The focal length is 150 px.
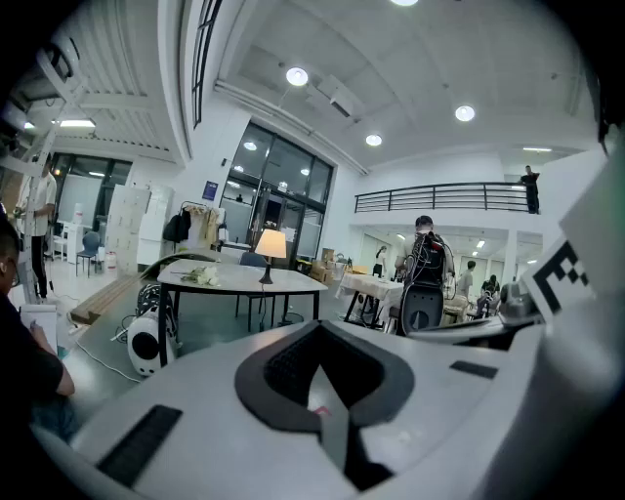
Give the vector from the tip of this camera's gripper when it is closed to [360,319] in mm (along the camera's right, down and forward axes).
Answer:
(753, 1129, 2118)

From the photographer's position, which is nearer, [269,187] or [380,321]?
[380,321]

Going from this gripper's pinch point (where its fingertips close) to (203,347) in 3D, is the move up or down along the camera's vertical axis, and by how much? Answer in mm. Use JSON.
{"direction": "down", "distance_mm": 816}

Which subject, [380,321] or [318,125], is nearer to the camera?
[380,321]

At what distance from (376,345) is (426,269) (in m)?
1.367

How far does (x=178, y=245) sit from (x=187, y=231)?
390 mm

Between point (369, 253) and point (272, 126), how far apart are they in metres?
6.048

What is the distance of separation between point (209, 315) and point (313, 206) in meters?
4.497

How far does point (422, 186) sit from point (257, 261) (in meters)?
5.064

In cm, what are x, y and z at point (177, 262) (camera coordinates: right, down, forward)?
(-104.9, 10.9, 88.8)

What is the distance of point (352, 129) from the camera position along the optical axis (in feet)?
12.682

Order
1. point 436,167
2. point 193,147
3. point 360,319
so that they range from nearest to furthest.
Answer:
point 360,319 < point 193,147 < point 436,167

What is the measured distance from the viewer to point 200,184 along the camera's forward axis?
9.412 ft

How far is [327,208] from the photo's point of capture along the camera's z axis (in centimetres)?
523.9

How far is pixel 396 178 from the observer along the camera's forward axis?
4584mm

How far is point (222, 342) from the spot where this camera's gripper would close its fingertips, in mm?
1576

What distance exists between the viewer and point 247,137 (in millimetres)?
3553

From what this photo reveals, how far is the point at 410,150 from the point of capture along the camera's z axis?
3.892 metres

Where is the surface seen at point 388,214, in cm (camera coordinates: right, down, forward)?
(250.1, -114.5, 465.2)

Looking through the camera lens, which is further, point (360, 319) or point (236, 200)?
point (236, 200)

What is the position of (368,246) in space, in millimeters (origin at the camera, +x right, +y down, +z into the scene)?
(2388, -62, 6292)

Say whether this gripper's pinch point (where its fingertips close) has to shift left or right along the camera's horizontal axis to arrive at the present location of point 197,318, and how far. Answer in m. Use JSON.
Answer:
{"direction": "left", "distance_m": 1.320}

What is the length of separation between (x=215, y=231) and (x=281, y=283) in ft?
9.487

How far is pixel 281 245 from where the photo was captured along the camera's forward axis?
3.172 feet

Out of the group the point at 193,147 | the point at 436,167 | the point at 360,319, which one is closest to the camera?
the point at 360,319

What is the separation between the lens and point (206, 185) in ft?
9.727

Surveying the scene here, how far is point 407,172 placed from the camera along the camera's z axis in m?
4.293
